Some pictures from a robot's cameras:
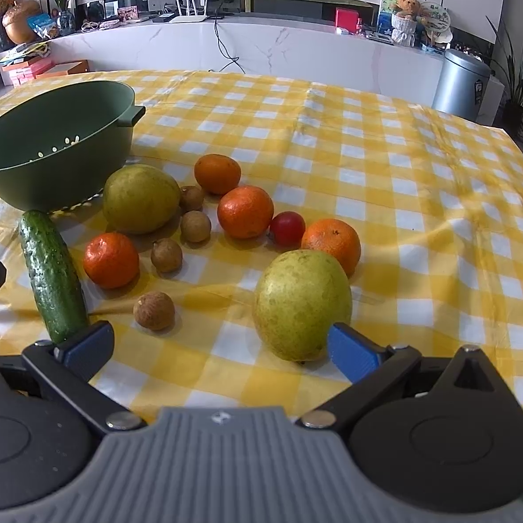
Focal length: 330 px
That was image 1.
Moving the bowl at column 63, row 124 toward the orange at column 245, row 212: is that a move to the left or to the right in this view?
Right.
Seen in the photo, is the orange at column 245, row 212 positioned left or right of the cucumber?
Right.
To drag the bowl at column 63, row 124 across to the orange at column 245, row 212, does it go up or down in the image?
Down.
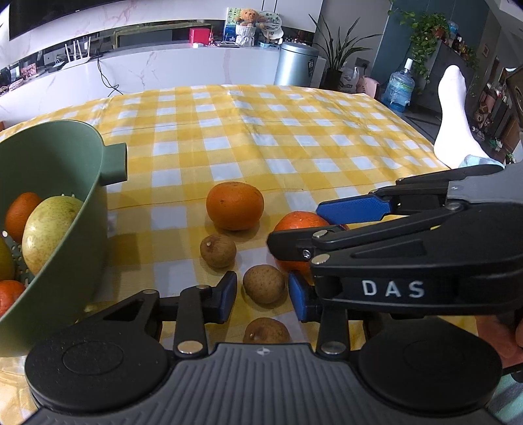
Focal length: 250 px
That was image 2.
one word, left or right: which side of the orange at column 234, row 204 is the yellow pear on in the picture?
Left.
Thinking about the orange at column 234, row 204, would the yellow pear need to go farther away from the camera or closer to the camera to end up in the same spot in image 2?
Farther.
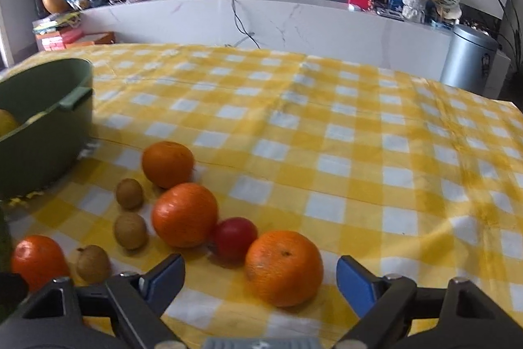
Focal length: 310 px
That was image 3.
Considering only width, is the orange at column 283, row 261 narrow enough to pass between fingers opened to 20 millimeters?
No.
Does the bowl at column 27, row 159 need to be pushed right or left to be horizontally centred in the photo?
Right.
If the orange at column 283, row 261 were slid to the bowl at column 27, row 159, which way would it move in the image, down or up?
Up.
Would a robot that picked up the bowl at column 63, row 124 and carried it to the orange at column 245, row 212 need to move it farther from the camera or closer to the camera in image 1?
Closer.
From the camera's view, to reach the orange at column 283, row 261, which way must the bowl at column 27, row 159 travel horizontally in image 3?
Right.
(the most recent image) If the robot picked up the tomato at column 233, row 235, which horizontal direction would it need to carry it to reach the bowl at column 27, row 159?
Left.
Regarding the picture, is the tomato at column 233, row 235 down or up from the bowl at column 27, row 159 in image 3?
Down.
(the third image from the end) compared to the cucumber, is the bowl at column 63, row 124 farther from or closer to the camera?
Farther.
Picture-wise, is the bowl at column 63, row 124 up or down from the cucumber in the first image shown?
Up.
